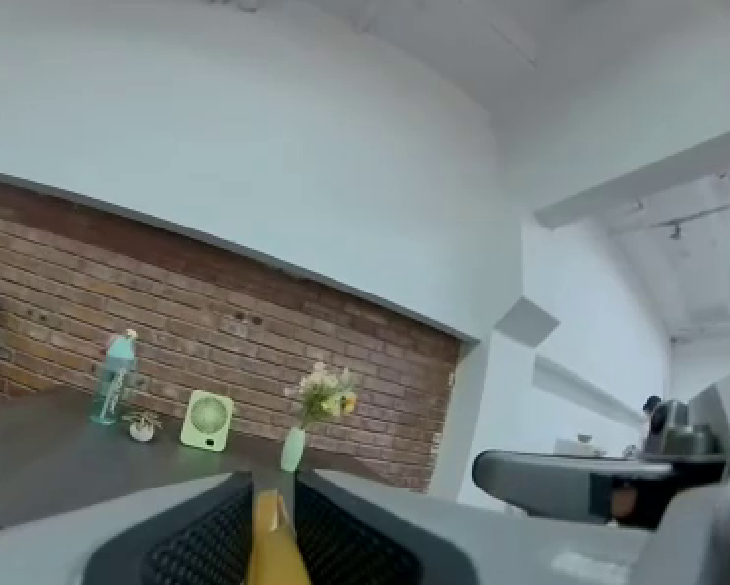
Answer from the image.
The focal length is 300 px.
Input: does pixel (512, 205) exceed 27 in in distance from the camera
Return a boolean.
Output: true
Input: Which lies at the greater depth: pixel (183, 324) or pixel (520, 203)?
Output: pixel (520, 203)
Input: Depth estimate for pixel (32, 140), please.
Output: 25.1 in
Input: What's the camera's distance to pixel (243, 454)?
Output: 30.2 in
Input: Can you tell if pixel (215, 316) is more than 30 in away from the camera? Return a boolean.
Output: true
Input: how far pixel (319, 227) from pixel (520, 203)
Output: 45.7 in
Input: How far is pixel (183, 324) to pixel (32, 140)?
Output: 39.0 in
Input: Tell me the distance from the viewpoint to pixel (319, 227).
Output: 46.4 in
